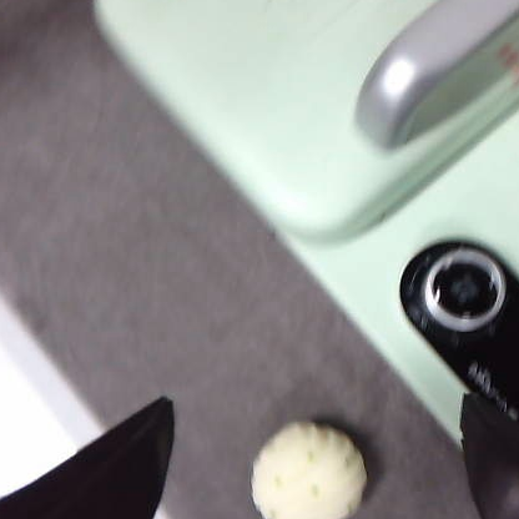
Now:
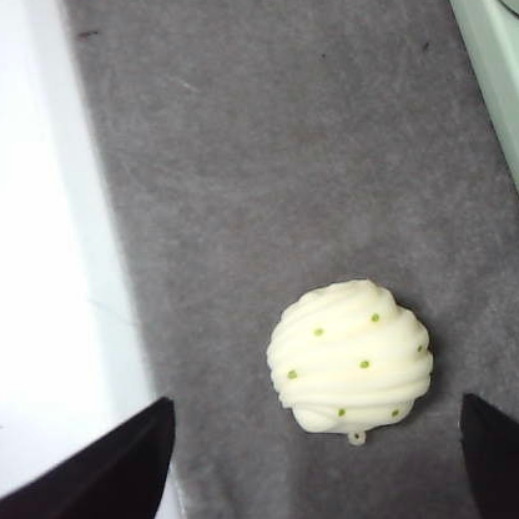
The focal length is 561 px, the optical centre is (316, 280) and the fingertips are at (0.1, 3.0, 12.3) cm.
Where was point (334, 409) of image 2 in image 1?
out of view
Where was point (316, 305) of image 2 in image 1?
[272, 457]
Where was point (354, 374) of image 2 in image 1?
[311, 500]
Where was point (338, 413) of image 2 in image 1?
out of view
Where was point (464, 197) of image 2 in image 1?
[342, 330]
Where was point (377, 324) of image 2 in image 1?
[313, 461]
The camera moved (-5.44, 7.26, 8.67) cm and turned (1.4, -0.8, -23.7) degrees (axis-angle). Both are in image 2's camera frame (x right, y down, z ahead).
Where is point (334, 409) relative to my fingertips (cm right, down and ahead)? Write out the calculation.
Match in image 1: out of view, so can't triangulate
Depth: about 18.4 cm
Right of the camera = (x - centre x) * depth / focal length = (334 - 316) * 18.4 / 561 = 0.6 cm
Down from the camera = (y - centre y) * depth / focal length = (409 - 280) * 18.4 / 561 = 4.2 cm
From the fingertips = (right, down, depth) - fingertips = (0.6, 4.2, 18.4) - (0.1, 3.0, 12.3) = (0.5, 1.2, 6.1) cm
Between the fingers? no
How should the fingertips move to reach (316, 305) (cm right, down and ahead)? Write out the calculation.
Match in image 1: (272, 457)
Lens distortion: small
Without the rotation = (272, 457) rotated by (-1.4, 0.8, 23.7) degrees = (209, 440)
Shift in y = 440 - 305 = 135 px
Pixels from centre = 440 - 280 = 160 px
Depth = (focal length * move down - pixels from centre * move ahead) / shift = (561 * 7.26 - 160 * 8.67) / 135 = (4072.86 - 1387.2) / 135 = 2685.66 / 135 = 19.9 cm
Right of the camera = (x - centre x) * depth / focal length = (316 - 316) * 19.9 / 561 = 0.0 cm
Down from the camera = (y - centre y) * depth / focal length = (305 - 280) * 19.9 / 561 = 0.9 cm
From the fingertips = (right, down, depth) - fingertips = (0.0, 0.9, 19.9) - (0.1, 3.0, 12.3) = (-0.1, -2.1, 7.6) cm
Between the fingers? no
